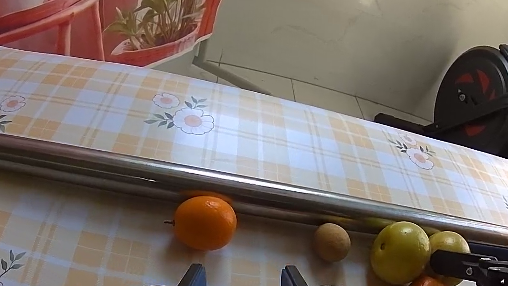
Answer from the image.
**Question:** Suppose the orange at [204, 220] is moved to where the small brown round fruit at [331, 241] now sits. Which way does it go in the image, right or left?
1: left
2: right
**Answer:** 2

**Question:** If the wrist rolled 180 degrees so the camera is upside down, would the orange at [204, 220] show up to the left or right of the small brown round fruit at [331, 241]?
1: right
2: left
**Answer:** 1

